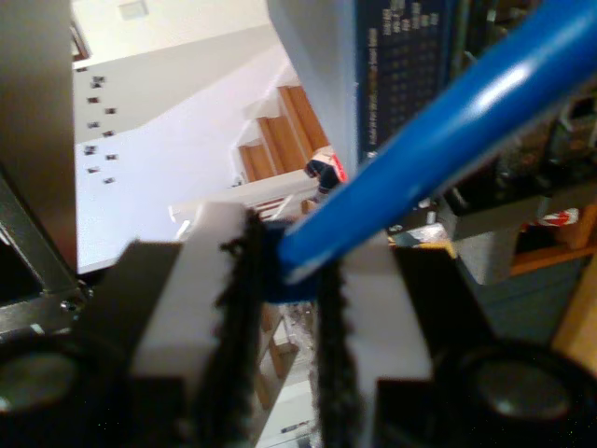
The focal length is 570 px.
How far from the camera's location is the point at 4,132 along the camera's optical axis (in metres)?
0.247

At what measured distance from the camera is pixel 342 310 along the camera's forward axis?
74 mm

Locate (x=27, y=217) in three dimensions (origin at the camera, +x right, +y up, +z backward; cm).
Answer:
(-12.0, 0.2, -24.8)

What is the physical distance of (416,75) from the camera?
0.829 feet

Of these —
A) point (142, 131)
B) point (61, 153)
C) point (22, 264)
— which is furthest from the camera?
point (142, 131)

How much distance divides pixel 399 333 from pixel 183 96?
3376 mm

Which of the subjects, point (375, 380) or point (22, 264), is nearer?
point (375, 380)

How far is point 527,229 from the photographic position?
186.7 cm

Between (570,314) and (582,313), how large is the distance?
0.074 metres

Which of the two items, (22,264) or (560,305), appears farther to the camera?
(560,305)

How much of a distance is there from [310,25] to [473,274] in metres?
1.509

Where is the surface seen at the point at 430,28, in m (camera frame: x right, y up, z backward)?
(0.052, 0.080, -0.236)

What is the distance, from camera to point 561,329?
7.190 feet

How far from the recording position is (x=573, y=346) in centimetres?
213.7

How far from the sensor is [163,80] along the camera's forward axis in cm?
318.4

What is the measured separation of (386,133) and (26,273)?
183mm

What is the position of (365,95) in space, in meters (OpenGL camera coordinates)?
(0.028, 0.058, -0.262)

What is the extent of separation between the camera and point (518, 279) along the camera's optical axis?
1858mm

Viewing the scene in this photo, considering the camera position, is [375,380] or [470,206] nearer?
[375,380]

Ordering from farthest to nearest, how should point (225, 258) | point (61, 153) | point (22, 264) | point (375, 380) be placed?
point (61, 153), point (22, 264), point (225, 258), point (375, 380)

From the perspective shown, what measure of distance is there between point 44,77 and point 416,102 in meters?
0.224

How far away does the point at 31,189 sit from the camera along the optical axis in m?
0.258

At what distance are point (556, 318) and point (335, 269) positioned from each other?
2260 millimetres
